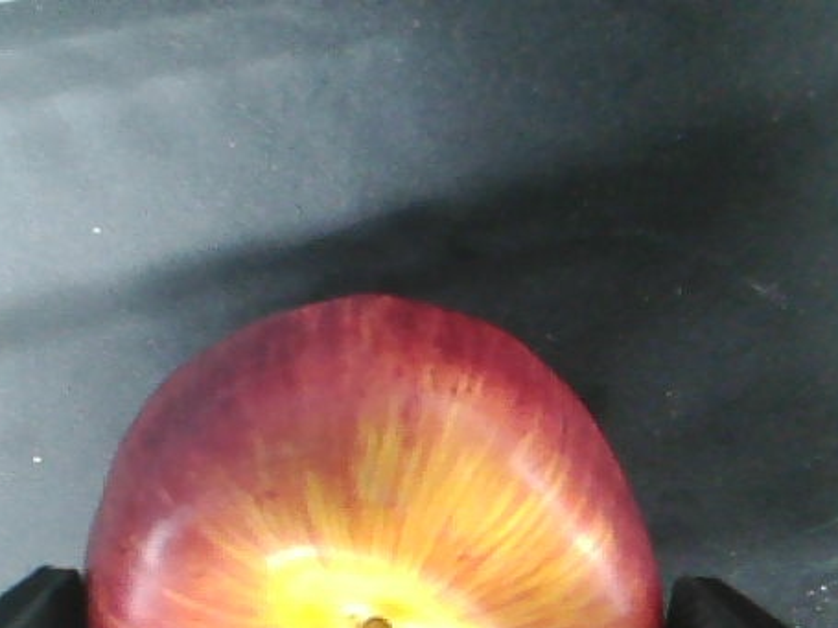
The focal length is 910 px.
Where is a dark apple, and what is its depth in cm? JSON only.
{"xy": [376, 599], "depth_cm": 10.3}
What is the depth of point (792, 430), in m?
0.175
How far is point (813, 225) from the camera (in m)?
0.168
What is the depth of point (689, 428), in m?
0.172
